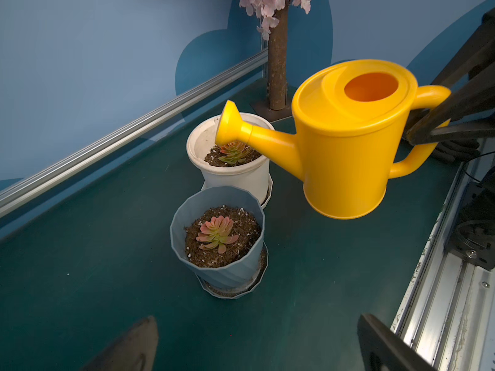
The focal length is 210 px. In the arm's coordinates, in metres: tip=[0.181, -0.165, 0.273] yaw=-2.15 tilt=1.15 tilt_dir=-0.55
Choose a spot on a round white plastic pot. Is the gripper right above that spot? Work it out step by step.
Round white plastic pot: at (237, 180)
Where the gripper would land: (268, 359)
Offset right in the image ≈ -0.045 m
Offset up in the image ≈ 0.230 m
Image right, in the arm's axes = (cos(yaw), sin(yaw)) = (cos(-2.15), sin(-2.15)) = (-0.547, -0.837)
Image up, in the arm's axes = (-sin(yaw), cos(yaw)) = (0.837, -0.547)
Move = offset right × image right + offset up × image up = -0.045 × (-0.547, -0.837) + 0.230 × (0.837, -0.547) = (0.217, -0.088) m
Goal = tip + move = (0.181, -0.165) + (0.217, -0.088) = (0.398, -0.253) m
Length of the move = √(0.217² + (-0.088)²) = 0.234 m
Lined up (within 0.02 m)? 0.234 ≥ 0.02, so no
